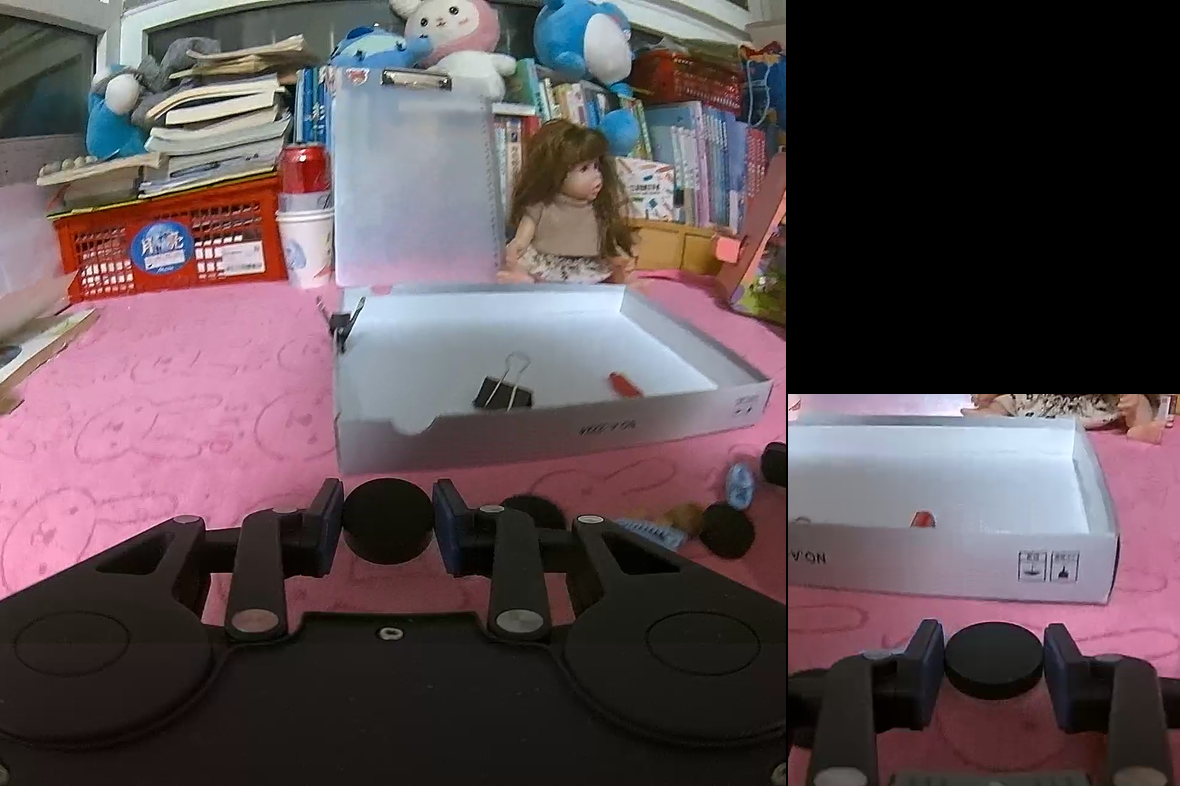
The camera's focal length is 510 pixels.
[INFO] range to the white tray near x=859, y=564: 23.1 centimetres
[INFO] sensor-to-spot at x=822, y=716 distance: 7.6 centimetres
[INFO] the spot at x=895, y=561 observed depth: 22.8 centimetres
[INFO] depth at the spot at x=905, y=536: 22.1 centimetres
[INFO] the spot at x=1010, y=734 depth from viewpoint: 16.9 centimetres
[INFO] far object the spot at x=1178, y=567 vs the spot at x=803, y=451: the spot at x=803, y=451
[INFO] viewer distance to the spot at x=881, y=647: 20.7 centimetres
